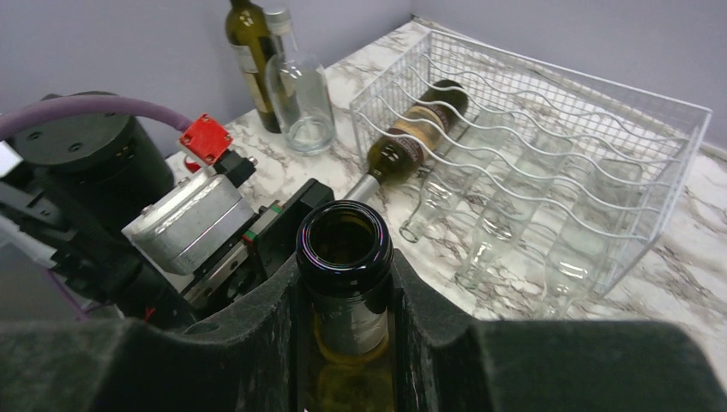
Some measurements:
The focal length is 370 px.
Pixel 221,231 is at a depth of 0.166 m.
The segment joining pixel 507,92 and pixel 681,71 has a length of 0.251 m.
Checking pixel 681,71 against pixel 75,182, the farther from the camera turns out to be pixel 681,71.
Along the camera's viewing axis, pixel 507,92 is 0.690 m out.
